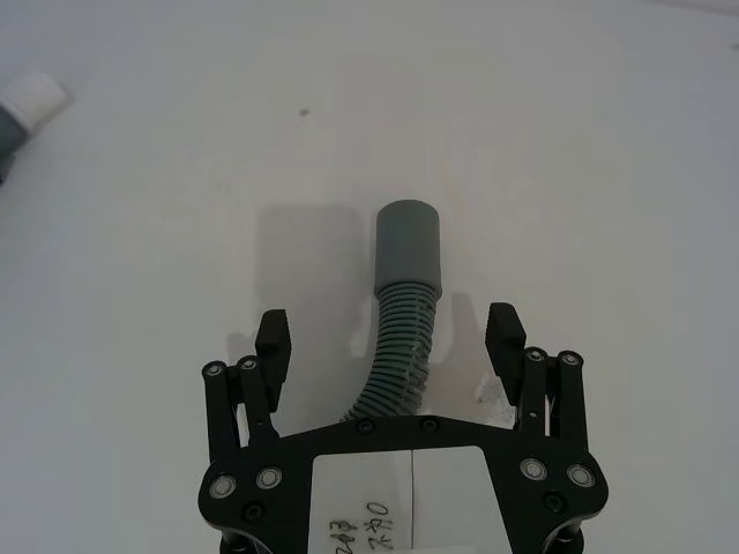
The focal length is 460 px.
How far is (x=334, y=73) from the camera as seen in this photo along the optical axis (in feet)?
0.82

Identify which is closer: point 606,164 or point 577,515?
point 577,515

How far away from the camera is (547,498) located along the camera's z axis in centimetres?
10.2

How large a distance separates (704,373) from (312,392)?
0.16 metres

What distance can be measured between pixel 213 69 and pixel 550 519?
0.848ft

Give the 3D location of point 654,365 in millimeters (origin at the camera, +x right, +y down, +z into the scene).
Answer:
(118, 37, 188)

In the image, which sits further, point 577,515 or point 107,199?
point 107,199

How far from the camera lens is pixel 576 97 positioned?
9.66 inches

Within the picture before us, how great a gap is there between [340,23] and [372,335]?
0.621 feet

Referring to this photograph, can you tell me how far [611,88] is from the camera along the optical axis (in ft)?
0.81

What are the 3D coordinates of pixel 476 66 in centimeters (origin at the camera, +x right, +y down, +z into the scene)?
(5.9, -11.8, 25.3)

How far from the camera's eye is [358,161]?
226 mm

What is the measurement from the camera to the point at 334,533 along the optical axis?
94 millimetres

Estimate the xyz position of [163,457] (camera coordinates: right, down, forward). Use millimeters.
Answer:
(-79, 68, 170)

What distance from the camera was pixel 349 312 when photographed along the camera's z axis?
0.19m

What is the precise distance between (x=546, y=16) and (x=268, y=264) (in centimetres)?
22.5

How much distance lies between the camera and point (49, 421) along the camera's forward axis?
17.5 centimetres

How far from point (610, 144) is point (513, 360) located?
14.6 cm

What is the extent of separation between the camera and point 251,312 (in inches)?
7.62

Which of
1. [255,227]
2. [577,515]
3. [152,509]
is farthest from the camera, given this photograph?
[255,227]

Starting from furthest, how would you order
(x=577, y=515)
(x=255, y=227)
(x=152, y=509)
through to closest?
1. (x=255, y=227)
2. (x=152, y=509)
3. (x=577, y=515)

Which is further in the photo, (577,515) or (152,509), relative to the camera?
(152,509)

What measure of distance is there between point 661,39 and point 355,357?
0.852ft
